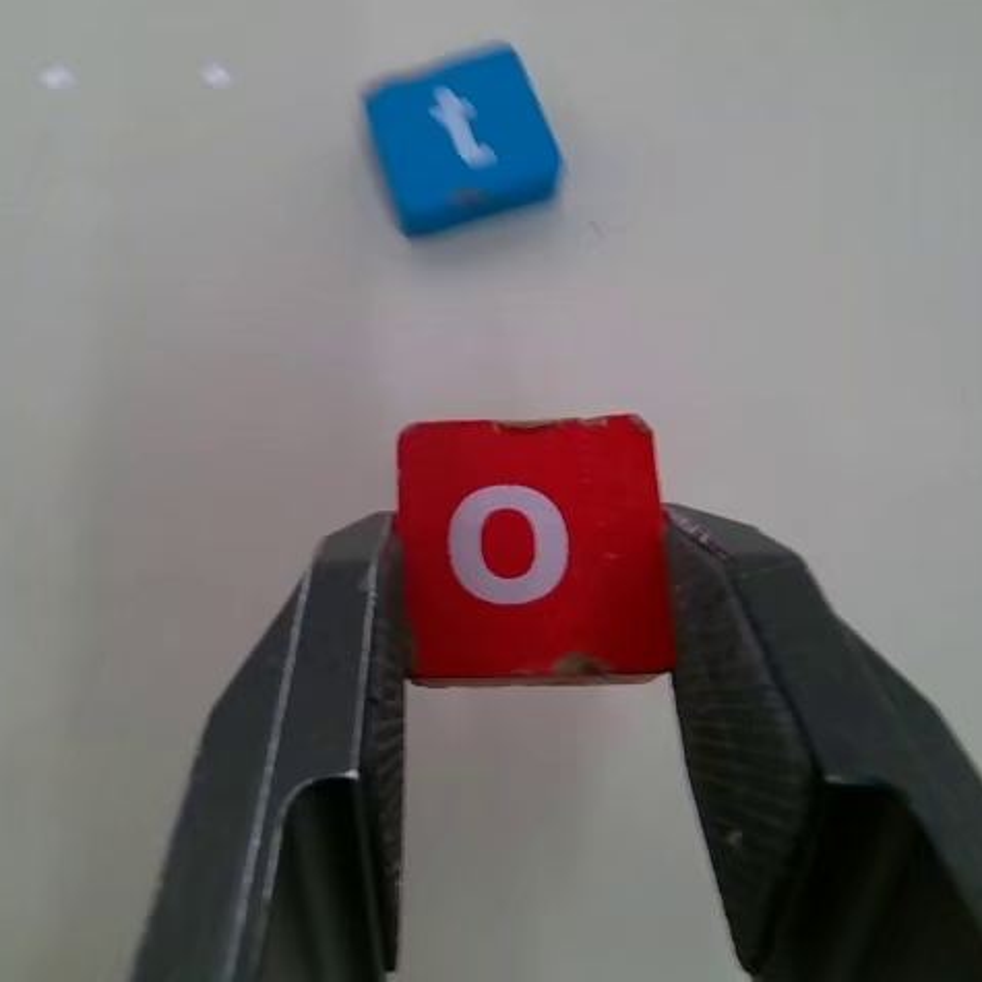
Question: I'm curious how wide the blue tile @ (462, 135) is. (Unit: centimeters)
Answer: 3.2

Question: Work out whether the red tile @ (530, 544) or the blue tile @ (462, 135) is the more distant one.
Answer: blue tile

